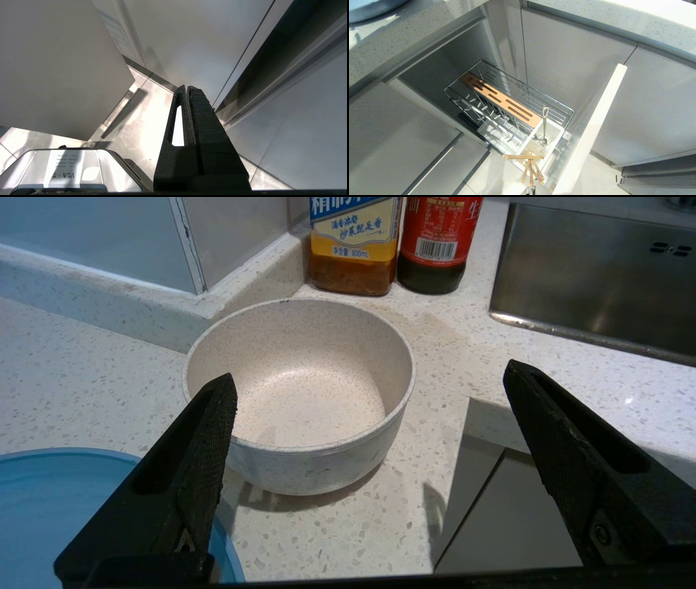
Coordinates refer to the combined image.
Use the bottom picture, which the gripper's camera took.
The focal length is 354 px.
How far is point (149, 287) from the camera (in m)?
0.263
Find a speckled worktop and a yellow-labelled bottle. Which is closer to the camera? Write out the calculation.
Speckled worktop: pixel (81, 382), depth ≈ 25.7 cm
Yellow-labelled bottle: pixel (352, 246), depth ≈ 30.3 cm
Depths: 25.7 < 30.3
Closer to the camera: speckled worktop
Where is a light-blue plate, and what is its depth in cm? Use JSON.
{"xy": [49, 501], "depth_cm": 18.3}
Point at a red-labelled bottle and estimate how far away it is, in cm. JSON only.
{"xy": [438, 246], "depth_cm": 30.1}
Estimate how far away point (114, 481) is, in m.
0.187
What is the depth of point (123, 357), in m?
0.276
